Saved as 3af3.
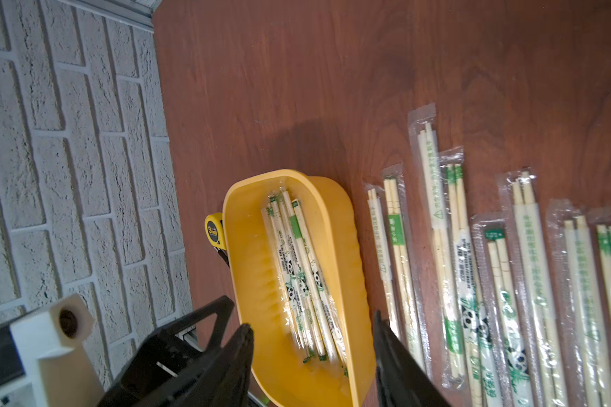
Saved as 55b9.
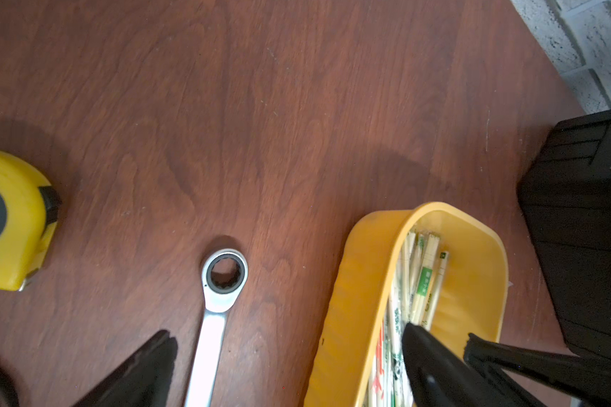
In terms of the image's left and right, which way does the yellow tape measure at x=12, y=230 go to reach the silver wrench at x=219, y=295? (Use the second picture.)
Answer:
Right.
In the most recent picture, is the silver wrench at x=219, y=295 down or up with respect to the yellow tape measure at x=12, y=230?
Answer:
Down.
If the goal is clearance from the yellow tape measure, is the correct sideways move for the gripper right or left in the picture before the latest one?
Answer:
Right.
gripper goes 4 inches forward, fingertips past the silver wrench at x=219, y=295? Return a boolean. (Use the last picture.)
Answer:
True
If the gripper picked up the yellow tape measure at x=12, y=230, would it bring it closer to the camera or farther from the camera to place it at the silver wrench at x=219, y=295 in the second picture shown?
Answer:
Farther.
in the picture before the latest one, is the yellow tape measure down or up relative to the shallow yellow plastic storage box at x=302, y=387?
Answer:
Up.
